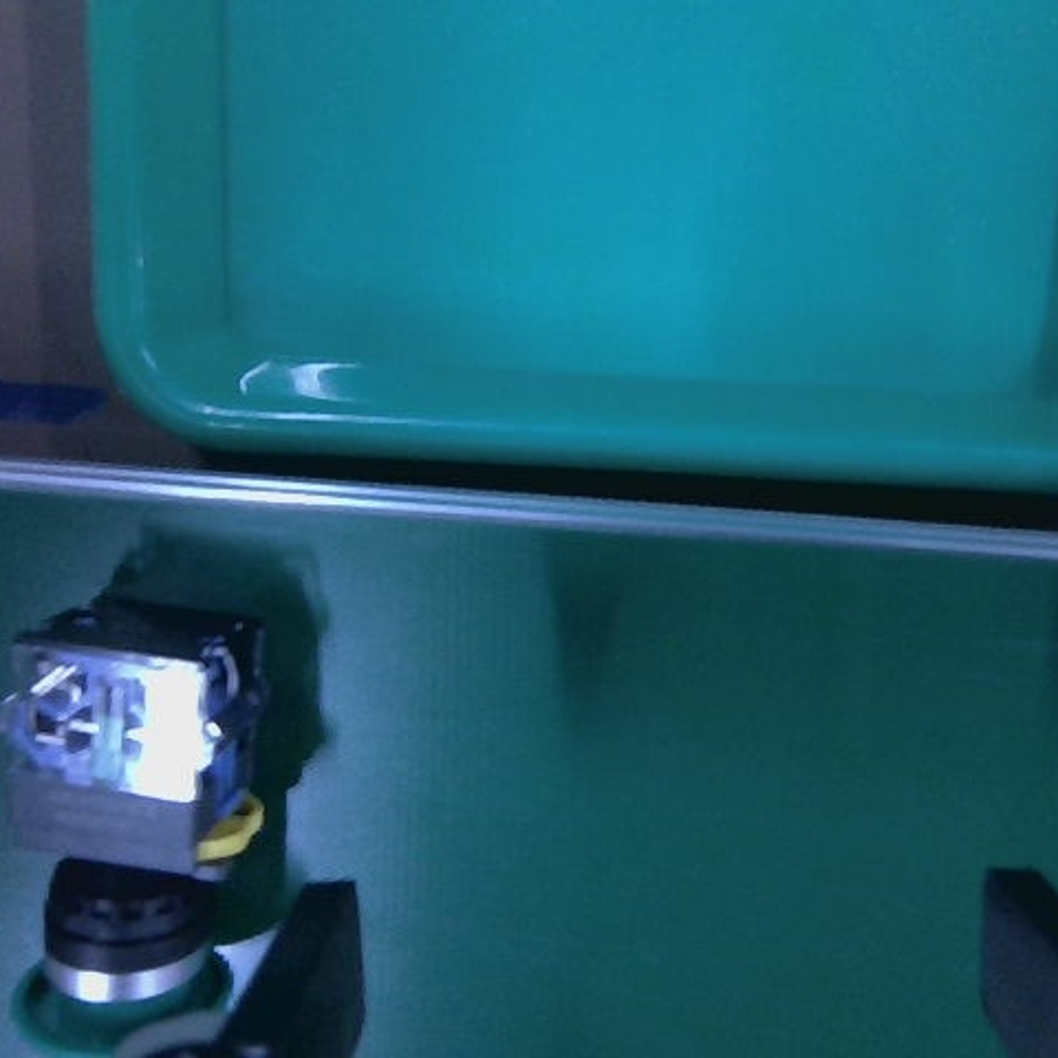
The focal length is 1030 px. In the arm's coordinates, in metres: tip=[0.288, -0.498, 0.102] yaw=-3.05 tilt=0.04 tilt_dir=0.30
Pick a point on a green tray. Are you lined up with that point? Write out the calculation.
Green tray: pixel (909, 241)
Spot straight below the gripper: (657, 798)
Gap right in the image ≈ 0.064 m
Gap up in the image ≈ 0.114 m
Image right, in the arm's axes = (cos(yaw), sin(yaw)) = (cos(-3.05), sin(-3.05)) = (-0.996, -0.091)
Image up, in the arm's axes = (-sin(yaw), cos(yaw)) = (0.091, -0.996)
Move = gap right × image right + gap up × image up = 0.064 × (-0.996, -0.091) + 0.114 × (0.091, -0.996) = (-0.053, -0.119) m
Target = tip + move = (0.288, -0.498) + (-0.053, -0.119) = (0.235, -0.617) m
Length of the move = √((-0.053)² + (-0.119)²) = 0.130 m
Lined up (within 0.02 m)? 0.130 ≥ 0.02, so no
